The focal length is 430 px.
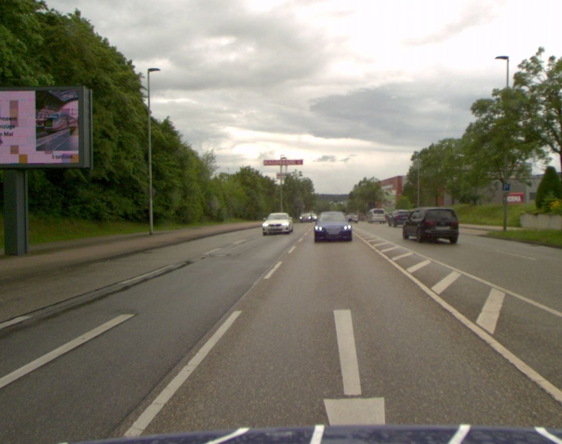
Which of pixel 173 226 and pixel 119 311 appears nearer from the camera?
pixel 119 311

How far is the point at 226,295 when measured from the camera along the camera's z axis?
345 inches

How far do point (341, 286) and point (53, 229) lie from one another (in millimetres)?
21396

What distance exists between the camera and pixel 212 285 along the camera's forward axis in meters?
9.98

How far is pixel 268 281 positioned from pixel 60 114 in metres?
9.97

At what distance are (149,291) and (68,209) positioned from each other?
20844mm

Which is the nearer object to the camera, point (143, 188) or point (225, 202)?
point (143, 188)

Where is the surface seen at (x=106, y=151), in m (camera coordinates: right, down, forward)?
(-9.59, -3.95, 25.11)

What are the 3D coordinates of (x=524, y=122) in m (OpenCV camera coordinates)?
(12.41, -5.02, 20.53)

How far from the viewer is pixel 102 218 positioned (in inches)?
1262

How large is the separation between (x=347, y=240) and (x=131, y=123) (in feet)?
57.1

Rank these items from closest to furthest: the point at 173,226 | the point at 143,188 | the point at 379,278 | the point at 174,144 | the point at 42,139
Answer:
the point at 379,278 → the point at 42,139 → the point at 143,188 → the point at 173,226 → the point at 174,144

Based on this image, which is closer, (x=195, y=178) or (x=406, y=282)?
(x=406, y=282)

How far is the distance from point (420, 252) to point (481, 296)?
7.74m

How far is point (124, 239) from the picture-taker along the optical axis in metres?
24.3

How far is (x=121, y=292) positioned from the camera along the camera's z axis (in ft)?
32.0

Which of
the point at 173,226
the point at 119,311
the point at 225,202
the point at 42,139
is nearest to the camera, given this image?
the point at 119,311

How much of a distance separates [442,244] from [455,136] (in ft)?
177

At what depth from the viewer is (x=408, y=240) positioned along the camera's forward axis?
2049 cm

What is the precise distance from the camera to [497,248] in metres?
16.6

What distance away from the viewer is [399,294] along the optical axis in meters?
8.15

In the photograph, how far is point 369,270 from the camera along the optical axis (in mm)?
11373

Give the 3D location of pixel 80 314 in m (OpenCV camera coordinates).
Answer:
(-3.34, 1.56, 7.73)
